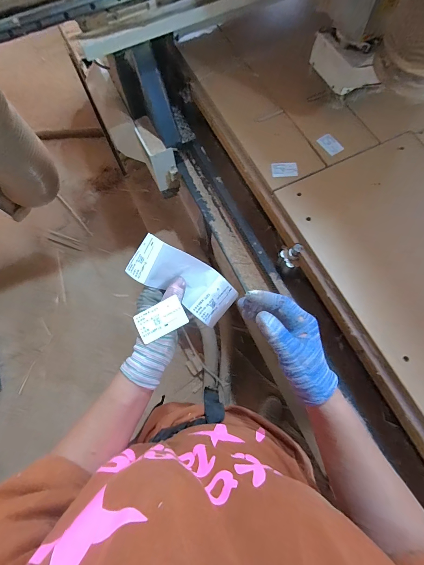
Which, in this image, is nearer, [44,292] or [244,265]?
[244,265]

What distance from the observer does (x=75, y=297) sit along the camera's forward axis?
1.485 metres

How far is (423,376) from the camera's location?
700 mm

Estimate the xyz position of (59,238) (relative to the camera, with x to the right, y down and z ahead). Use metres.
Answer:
(-0.816, -0.238, 1.563)

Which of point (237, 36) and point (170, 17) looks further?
point (237, 36)

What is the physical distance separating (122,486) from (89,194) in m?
1.684

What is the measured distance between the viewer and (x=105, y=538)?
202mm

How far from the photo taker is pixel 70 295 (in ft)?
4.885

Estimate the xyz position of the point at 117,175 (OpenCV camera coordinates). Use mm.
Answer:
(-541, -608, 1664)

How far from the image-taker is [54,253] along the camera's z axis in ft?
5.010

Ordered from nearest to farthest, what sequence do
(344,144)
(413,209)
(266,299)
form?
(266,299) → (413,209) → (344,144)

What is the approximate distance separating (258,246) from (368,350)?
1.167ft

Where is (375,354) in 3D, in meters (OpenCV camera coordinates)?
(0.320, 0.140, 0.572)

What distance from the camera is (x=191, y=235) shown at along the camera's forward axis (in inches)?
47.06

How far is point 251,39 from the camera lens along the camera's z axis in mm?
950

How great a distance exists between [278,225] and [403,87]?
0.348m

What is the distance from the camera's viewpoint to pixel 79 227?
1594mm

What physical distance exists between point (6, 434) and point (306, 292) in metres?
1.429

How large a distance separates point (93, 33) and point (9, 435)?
1528 millimetres

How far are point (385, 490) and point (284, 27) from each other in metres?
1.170

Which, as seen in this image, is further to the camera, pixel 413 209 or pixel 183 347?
pixel 183 347

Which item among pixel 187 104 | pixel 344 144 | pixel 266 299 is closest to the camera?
pixel 266 299

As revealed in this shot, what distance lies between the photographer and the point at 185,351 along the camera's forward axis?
132.7cm
